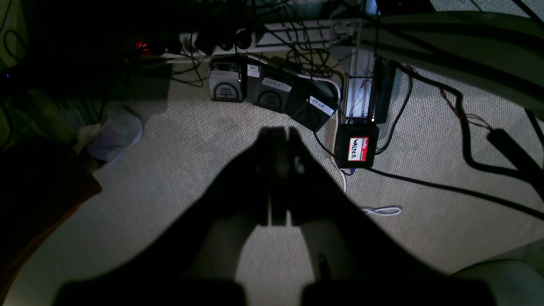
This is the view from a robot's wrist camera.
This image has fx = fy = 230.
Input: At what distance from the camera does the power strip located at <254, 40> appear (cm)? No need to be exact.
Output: 48 centimeters
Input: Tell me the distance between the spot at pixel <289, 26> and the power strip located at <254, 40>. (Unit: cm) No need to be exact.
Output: 8 centimeters
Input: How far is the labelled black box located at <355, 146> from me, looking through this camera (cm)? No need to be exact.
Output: 60 centimeters
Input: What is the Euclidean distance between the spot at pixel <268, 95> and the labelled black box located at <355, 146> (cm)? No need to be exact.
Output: 26 centimeters
